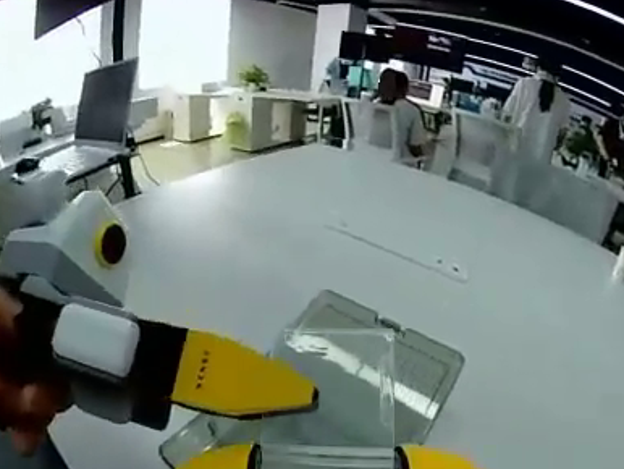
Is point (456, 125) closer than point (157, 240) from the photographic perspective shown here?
No

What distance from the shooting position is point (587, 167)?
7.187 ft

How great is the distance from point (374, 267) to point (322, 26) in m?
6.402

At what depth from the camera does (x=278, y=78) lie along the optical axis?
5543 millimetres

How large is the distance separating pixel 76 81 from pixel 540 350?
456.9 centimetres

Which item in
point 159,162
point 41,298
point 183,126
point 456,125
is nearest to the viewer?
point 41,298

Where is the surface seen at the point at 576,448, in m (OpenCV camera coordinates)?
(0.310, 0.228, 0.244)

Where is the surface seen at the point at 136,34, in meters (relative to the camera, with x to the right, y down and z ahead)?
(-2.330, -2.856, 3.630)

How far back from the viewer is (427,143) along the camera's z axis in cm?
227.5

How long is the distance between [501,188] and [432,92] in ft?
6.623

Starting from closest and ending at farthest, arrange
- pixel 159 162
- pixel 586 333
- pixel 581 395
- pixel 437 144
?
pixel 581 395 < pixel 586 333 < pixel 437 144 < pixel 159 162

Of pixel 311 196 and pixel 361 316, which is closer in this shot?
pixel 361 316

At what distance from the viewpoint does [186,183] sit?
876 mm

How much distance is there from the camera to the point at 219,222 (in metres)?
0.666

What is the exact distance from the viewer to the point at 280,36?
17.324 feet

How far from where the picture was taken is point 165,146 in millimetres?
4487

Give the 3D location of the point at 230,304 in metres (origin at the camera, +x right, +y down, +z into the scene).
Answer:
(-0.110, 0.093, 0.443)

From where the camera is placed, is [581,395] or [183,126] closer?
[581,395]

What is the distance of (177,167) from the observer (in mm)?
3531

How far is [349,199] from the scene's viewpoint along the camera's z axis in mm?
820

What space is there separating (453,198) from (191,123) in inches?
170.14

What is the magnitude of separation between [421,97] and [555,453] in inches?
116.64

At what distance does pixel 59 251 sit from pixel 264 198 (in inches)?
26.38
